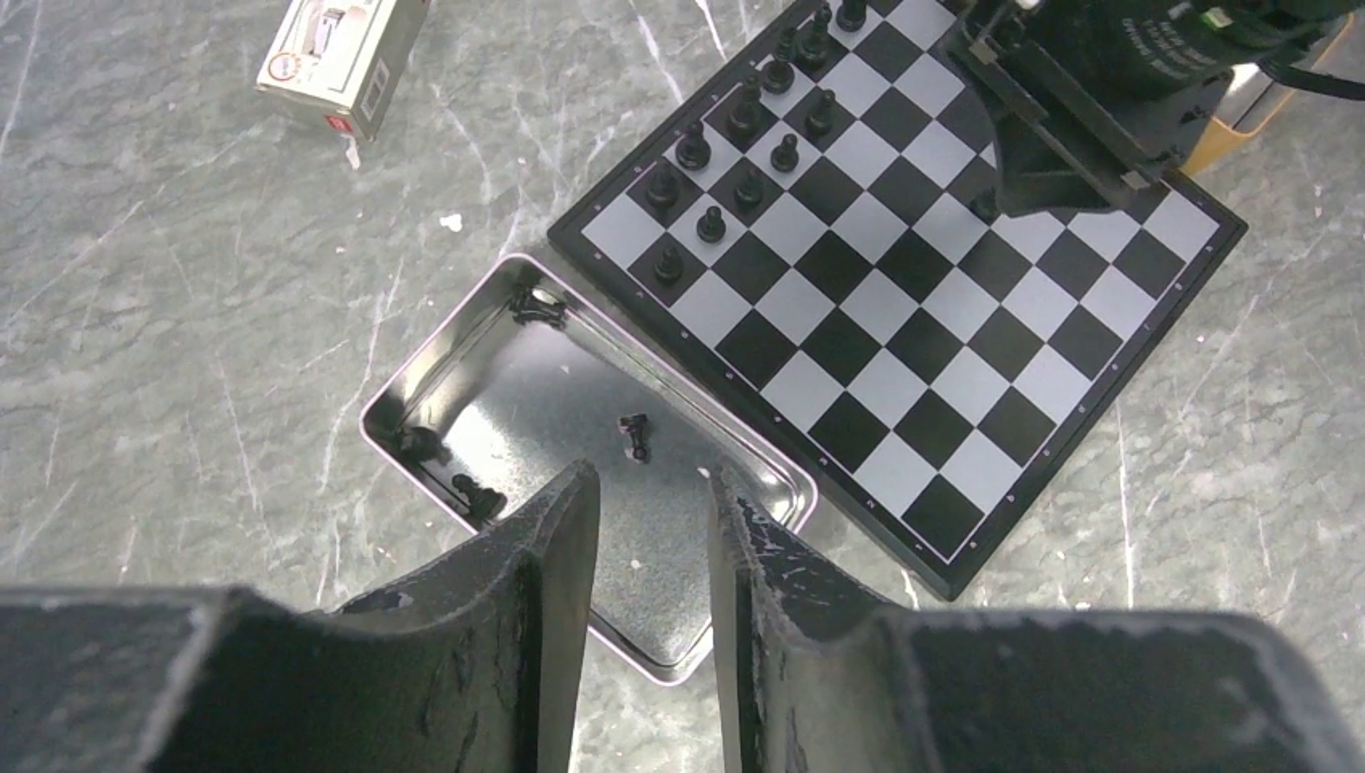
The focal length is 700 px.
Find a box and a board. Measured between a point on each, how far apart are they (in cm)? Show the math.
Box: pixel (334, 63), depth ≈ 37.1 cm
Board: pixel (921, 338), depth ≈ 37.1 cm
Gap in the image plane ≈ 34.9 cm
Depth gap = 37.1 - 37.1 = 0.0 cm
Distance = √(gap in the image plane² + depth gap²) = √(34.9² + 0.0²) = 34.9 cm
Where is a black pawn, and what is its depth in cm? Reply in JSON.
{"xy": [713, 224], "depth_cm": 37.5}
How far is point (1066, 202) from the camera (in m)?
0.309
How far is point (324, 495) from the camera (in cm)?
35.8
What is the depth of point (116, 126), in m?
0.396
